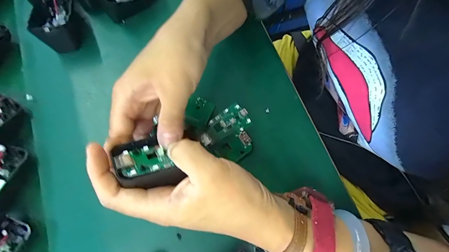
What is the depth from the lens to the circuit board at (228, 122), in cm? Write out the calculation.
Edges: (200, 142), (247, 110)
True span parallel to the image plane ~ 6.3 cm
Span in pixels = sqrt((247 - 200)**2 + (142 - 110)**2) = 57 px
Focal length ~ 240 px
Depth = focal length * true span / span in pixels = 240 * 6.3 / 57 = 26.5 cm
